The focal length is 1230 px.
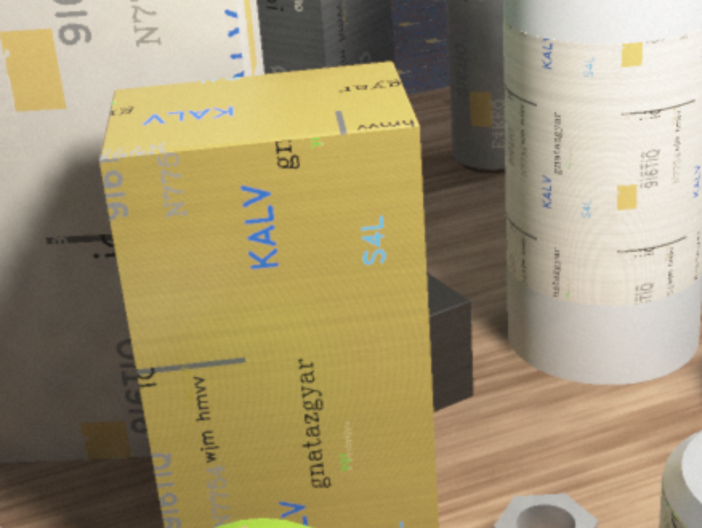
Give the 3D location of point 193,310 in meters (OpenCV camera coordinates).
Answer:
(-0.050, 0.015, 0.390)

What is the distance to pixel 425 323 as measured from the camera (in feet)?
1.315

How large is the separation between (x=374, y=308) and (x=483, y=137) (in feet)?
1.188

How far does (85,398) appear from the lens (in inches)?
19.84

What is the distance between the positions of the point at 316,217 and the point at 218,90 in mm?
62

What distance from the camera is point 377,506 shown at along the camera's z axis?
1.420 ft

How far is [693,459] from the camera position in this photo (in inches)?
10.82

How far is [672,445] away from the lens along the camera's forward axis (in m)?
0.500

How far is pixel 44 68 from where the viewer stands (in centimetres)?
43.9

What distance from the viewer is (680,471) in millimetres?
272

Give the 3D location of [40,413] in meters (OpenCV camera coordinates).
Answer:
(-0.128, 0.062, 0.508)

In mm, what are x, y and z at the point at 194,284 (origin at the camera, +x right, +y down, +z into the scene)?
(-49, 7, 386)

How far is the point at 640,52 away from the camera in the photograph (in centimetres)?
47.2

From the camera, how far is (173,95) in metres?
0.408
